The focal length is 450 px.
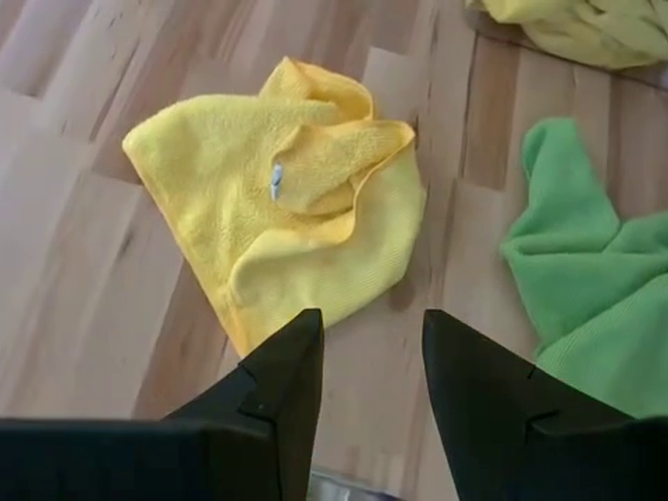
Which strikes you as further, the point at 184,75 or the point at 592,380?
the point at 184,75

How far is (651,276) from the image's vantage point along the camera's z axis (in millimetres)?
307

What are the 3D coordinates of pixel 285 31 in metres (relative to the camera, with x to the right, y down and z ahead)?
(-0.040, -0.183, 0.377)

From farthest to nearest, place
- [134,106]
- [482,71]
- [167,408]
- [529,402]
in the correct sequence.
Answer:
[482,71] > [134,106] > [167,408] > [529,402]

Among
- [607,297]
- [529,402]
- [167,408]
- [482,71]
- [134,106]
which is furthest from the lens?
[482,71]

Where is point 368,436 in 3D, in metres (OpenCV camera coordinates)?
(0.022, 0.122, 0.294)

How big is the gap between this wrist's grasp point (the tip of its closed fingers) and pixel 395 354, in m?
0.211

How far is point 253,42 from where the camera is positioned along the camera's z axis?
0.369m

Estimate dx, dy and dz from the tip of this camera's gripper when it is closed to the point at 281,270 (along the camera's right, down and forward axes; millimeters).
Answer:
(-46, -6, 196)

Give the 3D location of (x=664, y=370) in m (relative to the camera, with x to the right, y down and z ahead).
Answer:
(0.229, 0.083, 0.306)

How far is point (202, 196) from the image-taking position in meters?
0.320

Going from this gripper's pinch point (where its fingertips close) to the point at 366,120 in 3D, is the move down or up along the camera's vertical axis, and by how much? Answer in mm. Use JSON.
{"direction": "up", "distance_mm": 111}

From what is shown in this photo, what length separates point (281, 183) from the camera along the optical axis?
0.305 meters

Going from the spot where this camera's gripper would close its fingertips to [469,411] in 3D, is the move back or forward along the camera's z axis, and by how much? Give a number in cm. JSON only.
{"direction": "back", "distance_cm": 3.2}

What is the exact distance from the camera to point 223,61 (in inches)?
14.17

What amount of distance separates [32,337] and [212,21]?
0.273 meters

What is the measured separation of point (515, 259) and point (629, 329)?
0.084 metres

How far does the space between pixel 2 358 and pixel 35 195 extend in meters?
0.109

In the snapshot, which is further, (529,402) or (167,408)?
(167,408)

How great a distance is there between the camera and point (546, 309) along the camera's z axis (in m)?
0.313

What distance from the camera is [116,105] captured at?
0.336m

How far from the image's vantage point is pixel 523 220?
1.098ft

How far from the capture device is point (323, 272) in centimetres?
30.8

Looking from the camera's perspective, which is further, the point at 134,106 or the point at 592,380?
the point at 134,106

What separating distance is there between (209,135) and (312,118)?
0.074 m

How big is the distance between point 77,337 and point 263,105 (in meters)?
0.197

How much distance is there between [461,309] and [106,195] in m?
0.265
